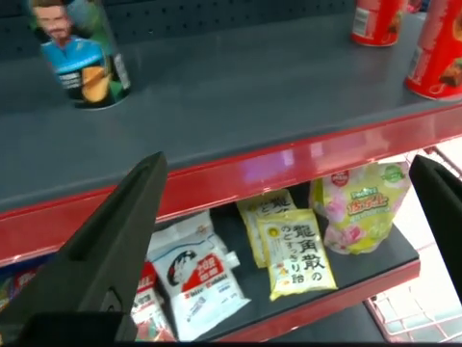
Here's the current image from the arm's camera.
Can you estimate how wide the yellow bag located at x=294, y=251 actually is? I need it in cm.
The yellow bag located at x=294, y=251: about 12.4 cm.

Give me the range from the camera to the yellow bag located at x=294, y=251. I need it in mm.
The camera is 655 mm from the yellow bag located at x=294, y=251.

